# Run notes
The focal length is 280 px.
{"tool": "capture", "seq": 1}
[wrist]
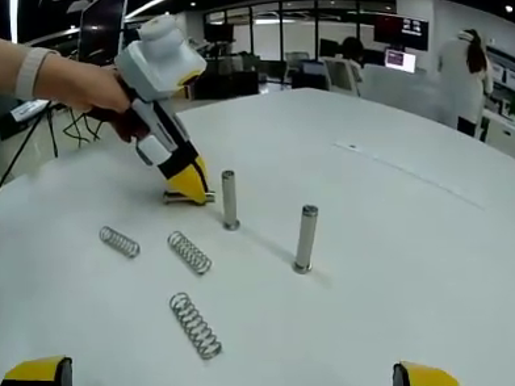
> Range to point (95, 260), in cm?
about 22.8 centimeters
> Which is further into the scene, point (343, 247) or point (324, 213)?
point (324, 213)
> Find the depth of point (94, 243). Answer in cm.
about 25.2 centimeters
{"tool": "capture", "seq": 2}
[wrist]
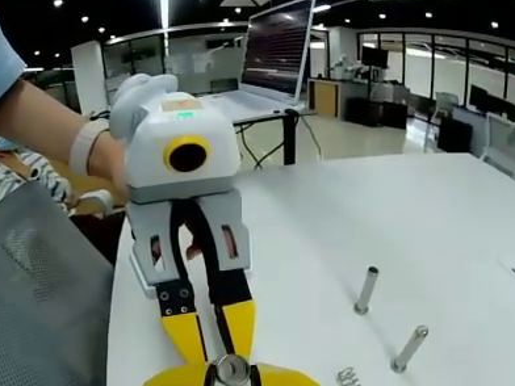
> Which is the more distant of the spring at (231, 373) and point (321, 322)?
point (321, 322)
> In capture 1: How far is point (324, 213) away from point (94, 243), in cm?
about 25.0 centimeters
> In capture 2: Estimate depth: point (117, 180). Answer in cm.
about 21.1 centimeters
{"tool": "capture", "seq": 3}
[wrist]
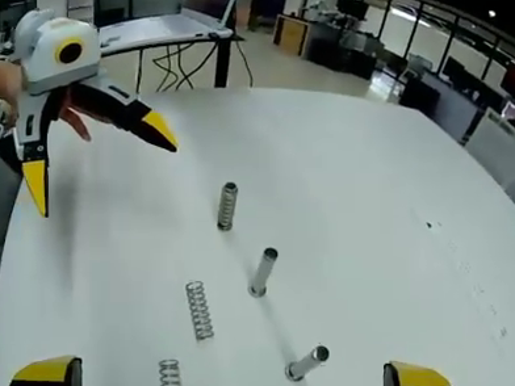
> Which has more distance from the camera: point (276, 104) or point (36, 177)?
point (276, 104)
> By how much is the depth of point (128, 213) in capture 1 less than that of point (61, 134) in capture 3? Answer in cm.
10.3 centimeters
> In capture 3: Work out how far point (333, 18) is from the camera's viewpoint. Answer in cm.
about 436.0 centimeters
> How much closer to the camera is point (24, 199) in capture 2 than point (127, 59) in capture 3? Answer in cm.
280.4 centimeters
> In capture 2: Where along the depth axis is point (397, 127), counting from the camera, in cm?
about 462.5 centimeters
